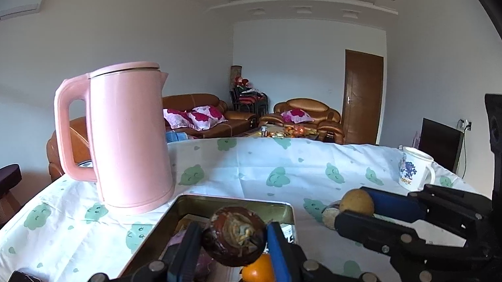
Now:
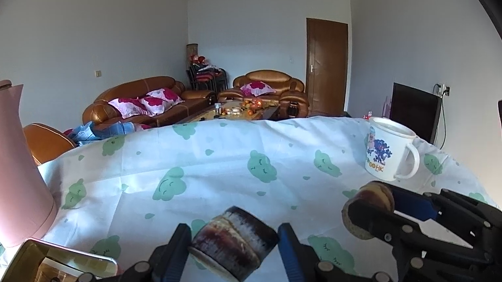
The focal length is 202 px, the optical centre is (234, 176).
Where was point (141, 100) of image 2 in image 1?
[188, 114]
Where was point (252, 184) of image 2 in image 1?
[331, 183]
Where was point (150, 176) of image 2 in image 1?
[261, 170]
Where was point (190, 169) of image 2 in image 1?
[289, 169]
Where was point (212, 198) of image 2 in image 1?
[309, 188]
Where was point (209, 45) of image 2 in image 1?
[251, 70]
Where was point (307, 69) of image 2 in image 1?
[344, 101]
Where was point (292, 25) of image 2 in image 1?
[332, 56]
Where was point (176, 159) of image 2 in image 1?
[279, 161]
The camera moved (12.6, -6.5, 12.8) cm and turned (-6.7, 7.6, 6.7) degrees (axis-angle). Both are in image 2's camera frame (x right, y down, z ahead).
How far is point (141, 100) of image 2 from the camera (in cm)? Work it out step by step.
In image 1: (188, 114)
Lens distortion: too large to triangulate
Depth by eye: about 225.4 cm
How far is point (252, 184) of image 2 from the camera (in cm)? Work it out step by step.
In image 1: (331, 183)
Lens distortion: too large to triangulate
Depth by eye: about 29.2 cm
